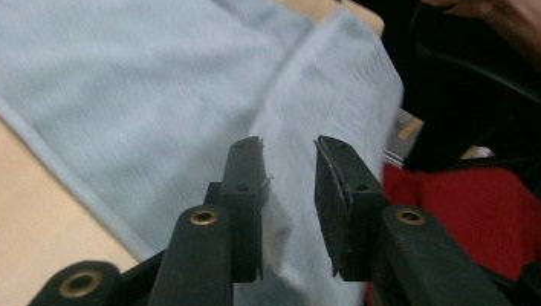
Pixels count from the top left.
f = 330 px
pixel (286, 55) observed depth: 12.8 inches.
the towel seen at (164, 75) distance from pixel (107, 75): 1.6 inches.
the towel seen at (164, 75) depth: 9.9 inches.
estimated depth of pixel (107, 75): 9.1 inches.
